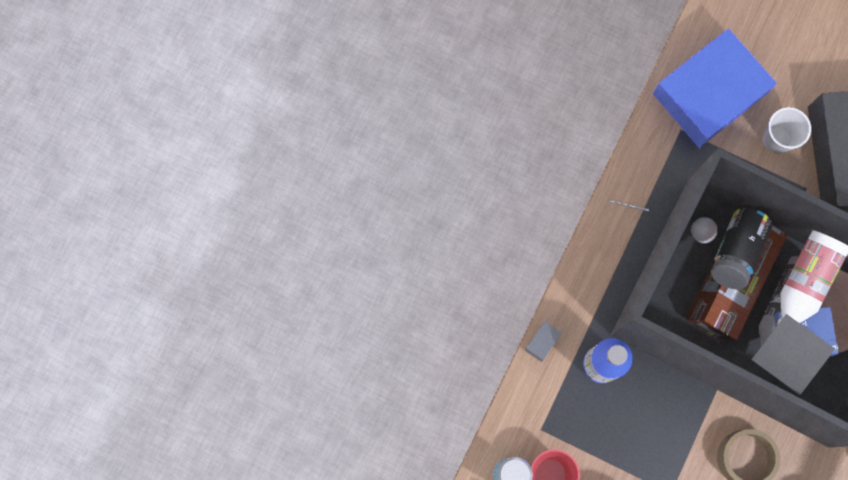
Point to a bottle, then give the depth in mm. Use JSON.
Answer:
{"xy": [812, 276], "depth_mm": 1981}

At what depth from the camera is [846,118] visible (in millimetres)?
2140

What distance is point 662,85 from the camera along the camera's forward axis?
2168 millimetres

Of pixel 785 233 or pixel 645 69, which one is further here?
pixel 645 69

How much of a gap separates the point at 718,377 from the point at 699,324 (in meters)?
0.12

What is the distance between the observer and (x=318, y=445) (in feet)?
9.62

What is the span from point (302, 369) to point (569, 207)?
72.8 cm

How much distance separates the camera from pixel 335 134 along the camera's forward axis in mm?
3062

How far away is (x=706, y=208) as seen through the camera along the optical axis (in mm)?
2193

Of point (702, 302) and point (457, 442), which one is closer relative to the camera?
point (702, 302)

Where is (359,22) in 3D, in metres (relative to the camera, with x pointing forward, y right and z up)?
(3.112, -0.156, 0.525)

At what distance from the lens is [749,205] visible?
2.13m

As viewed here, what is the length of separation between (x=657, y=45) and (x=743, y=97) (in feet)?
3.18

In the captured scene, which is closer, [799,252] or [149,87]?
[799,252]

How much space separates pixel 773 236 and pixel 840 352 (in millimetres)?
230

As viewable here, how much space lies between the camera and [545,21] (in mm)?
3115

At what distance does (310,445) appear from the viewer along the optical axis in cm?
293.2

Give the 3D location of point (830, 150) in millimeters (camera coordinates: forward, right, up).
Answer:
(2131, 671, 148)
